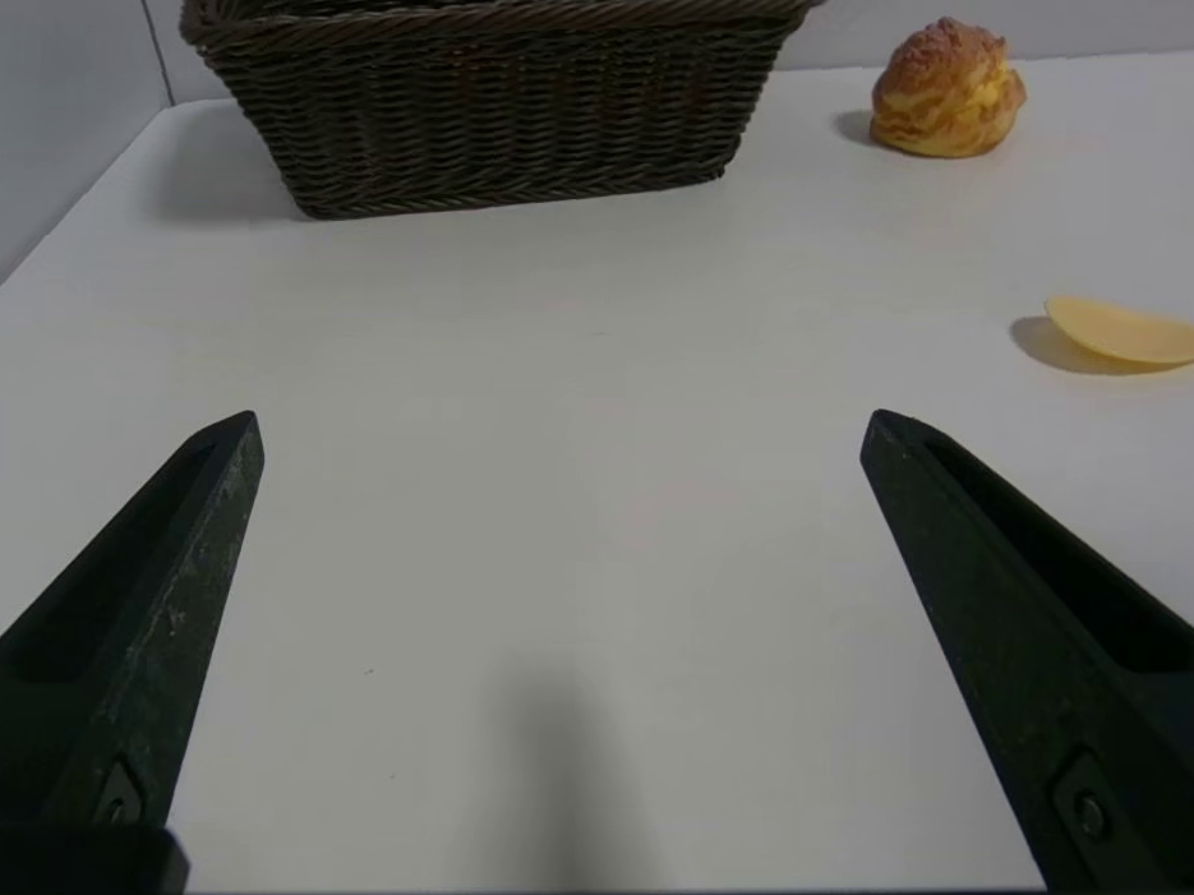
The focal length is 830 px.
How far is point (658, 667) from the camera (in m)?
0.218
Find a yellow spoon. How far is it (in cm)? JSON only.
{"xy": [1121, 332], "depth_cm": 30.1}
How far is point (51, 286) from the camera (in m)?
0.397
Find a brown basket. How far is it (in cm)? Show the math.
Location: (439, 100)
Opposite edges: (240, 104), (754, 104)
Size in the image = 754 − 240 = 514 px
Actual size ≈ 24.1 cm
Distance from the camera = focal length × actual size / size in the image = 830 × 24.1 / 514 = 38.9 cm
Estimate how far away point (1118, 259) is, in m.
0.358
